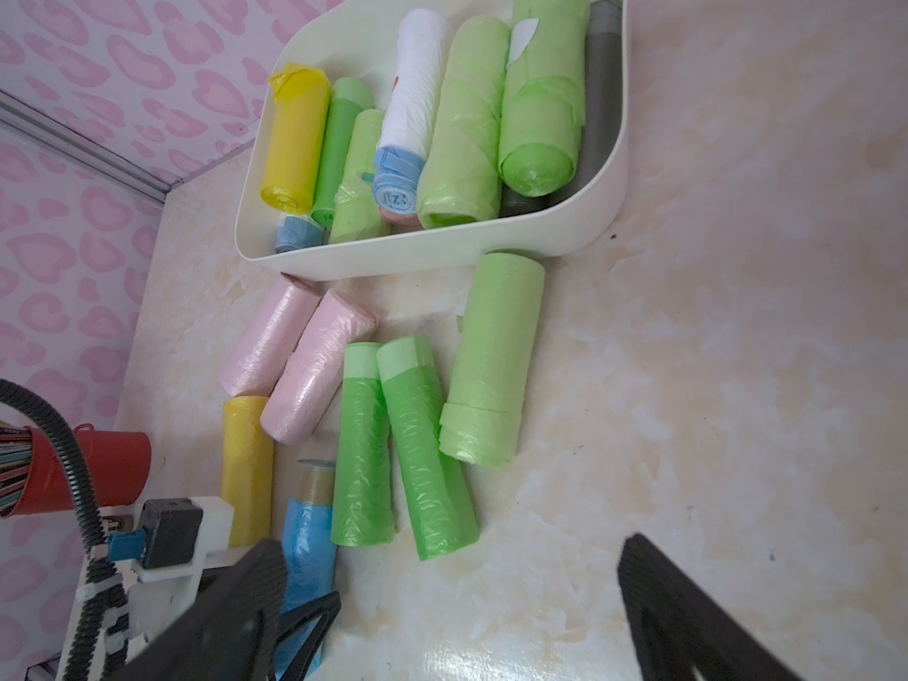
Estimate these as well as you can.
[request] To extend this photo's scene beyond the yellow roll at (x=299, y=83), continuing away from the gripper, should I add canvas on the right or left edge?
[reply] left
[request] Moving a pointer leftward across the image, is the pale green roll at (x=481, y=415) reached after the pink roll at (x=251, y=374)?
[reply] no
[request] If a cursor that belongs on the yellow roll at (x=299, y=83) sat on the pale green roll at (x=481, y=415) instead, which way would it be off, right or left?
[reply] right
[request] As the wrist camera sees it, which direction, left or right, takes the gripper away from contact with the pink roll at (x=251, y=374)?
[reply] right
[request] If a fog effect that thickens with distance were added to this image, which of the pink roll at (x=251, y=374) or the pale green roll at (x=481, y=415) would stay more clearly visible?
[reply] the pale green roll
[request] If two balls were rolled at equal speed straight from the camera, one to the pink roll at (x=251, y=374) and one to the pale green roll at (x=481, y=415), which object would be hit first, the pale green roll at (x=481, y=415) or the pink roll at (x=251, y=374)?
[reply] the pale green roll
